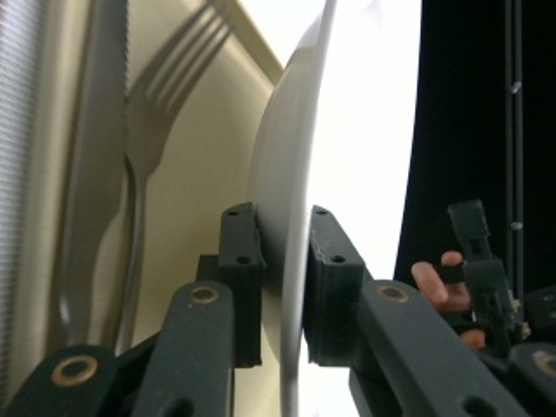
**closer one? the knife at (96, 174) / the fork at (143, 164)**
The knife

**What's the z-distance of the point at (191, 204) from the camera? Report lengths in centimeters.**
16.4 centimeters

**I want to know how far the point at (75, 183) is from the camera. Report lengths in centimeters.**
9.7 centimeters

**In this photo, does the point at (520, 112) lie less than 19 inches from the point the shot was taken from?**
No

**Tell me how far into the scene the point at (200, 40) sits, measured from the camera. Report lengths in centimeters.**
16.8 centimeters

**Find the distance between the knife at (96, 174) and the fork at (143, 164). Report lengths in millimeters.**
25 millimeters

